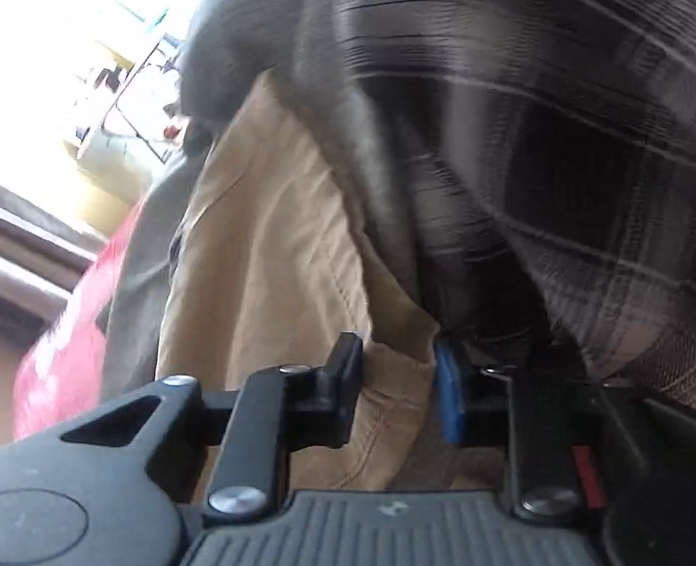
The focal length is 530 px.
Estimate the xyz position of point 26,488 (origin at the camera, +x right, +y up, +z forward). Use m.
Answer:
(-0.044, -0.029, 0.059)

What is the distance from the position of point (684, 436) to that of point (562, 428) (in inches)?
0.79

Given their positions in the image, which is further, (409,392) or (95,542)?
(409,392)

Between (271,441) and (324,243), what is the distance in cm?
9.0

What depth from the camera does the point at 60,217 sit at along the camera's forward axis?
1648mm

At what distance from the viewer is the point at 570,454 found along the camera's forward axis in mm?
69

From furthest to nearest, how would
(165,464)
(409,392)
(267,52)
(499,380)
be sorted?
(267,52)
(409,392)
(499,380)
(165,464)

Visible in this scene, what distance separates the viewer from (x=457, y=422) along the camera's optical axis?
0.300 ft

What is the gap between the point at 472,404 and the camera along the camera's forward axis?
0.300 feet

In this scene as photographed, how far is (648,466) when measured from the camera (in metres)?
0.060

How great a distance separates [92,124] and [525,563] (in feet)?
7.813

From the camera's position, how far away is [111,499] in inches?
2.35

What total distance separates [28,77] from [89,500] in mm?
2599

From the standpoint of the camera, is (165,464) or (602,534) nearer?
(602,534)

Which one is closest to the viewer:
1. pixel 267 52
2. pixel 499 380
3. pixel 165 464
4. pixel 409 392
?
pixel 165 464

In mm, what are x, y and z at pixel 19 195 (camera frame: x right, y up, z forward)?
(-1118, 268, 1519)

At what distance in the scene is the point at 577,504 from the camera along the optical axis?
0.191ft

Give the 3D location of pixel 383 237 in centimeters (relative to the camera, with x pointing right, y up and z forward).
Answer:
(1.1, 1.4, 15.7)

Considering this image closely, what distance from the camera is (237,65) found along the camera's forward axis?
231mm

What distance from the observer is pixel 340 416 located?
93 mm

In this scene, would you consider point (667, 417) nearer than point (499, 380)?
Yes

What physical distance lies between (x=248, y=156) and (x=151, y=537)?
6.35 inches

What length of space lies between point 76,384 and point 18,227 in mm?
1226
